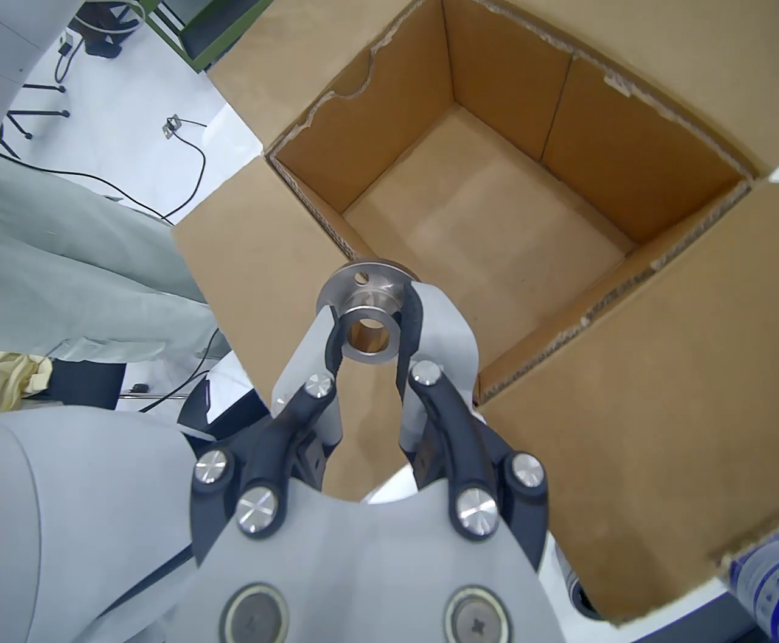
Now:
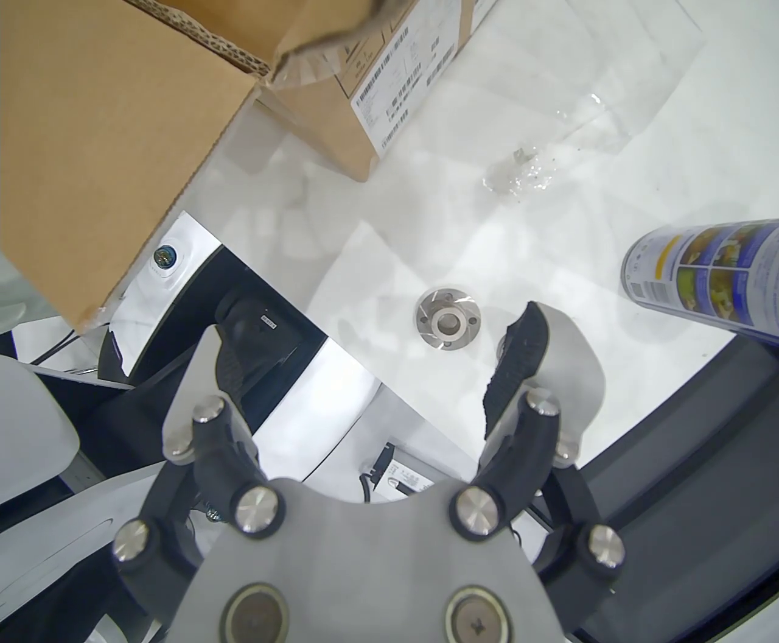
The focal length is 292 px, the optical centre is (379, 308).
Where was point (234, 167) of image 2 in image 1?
hidden
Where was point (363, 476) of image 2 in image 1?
hidden
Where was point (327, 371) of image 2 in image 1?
hidden
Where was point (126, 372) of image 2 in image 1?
[209, 420]
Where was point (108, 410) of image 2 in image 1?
hidden
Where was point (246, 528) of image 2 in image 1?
on the gripper
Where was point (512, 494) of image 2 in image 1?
on the gripper
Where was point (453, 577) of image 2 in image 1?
on the gripper
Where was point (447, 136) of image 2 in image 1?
hidden
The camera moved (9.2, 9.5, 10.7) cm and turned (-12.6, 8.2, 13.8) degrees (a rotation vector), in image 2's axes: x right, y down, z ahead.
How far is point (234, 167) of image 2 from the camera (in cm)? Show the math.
Same point in image 1: hidden, so can't triangulate
Estimated depth ~ 28.6 cm
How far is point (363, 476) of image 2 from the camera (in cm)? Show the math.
Same point in image 1: hidden, so can't triangulate
Estimated depth ~ 97.2 cm
